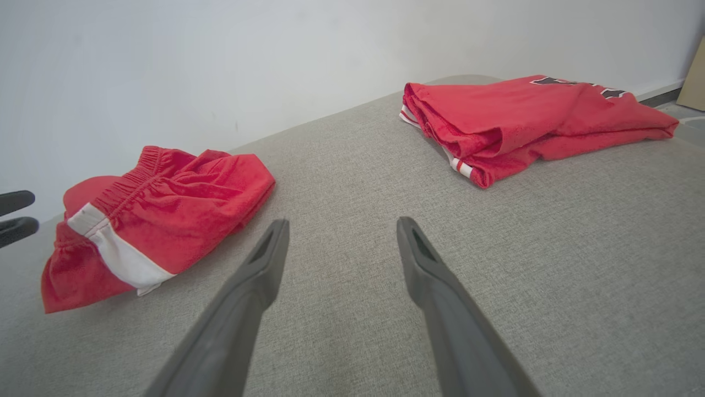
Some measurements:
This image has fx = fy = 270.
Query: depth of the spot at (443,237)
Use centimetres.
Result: 19.7 cm.
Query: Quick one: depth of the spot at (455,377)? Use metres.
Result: 0.059 m.
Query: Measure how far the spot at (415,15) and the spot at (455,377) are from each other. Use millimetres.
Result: 695 mm.
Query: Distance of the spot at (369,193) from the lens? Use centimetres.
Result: 24.7 cm.
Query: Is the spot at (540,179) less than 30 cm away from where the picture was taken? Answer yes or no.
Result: Yes.
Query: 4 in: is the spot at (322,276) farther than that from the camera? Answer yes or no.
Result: Yes.
